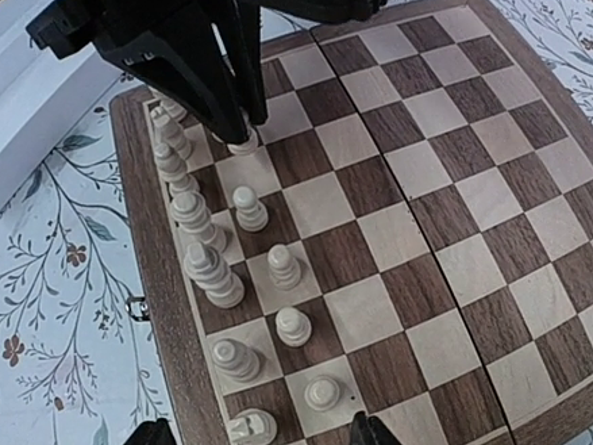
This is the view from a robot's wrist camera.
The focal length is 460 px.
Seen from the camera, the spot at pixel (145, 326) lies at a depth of 242 mm.
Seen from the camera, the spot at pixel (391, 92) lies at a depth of 266 mm.
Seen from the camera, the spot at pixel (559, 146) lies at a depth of 244 mm.
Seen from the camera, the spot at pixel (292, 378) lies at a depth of 203 mm.
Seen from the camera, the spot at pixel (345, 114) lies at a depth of 261 mm.
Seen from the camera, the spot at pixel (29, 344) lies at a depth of 240 mm.
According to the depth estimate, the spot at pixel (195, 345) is 213 mm from the camera.
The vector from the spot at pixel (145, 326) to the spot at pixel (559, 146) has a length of 262 mm.
